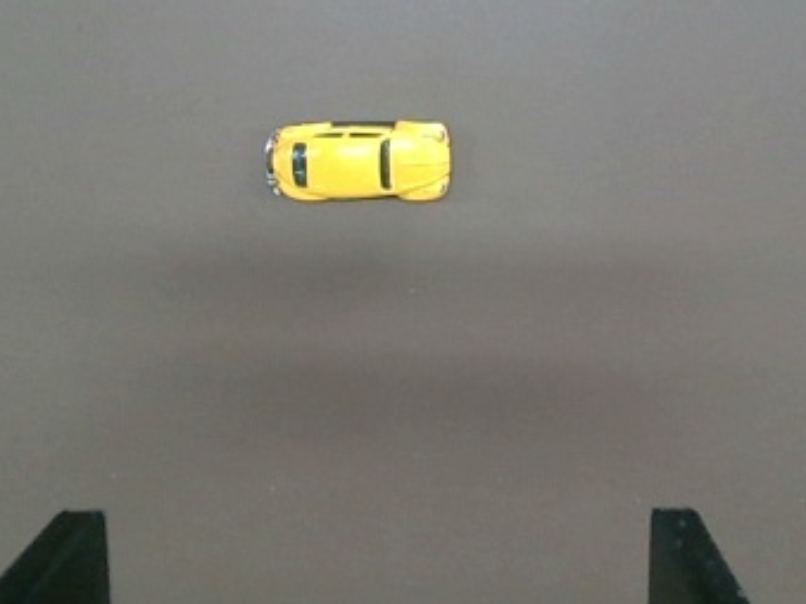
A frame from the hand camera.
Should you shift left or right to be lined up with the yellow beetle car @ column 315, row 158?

left

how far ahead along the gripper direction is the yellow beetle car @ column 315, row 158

approx. 14.7 inches

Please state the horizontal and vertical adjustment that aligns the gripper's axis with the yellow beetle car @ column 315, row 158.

left 2.5 inches, up 1.6 inches

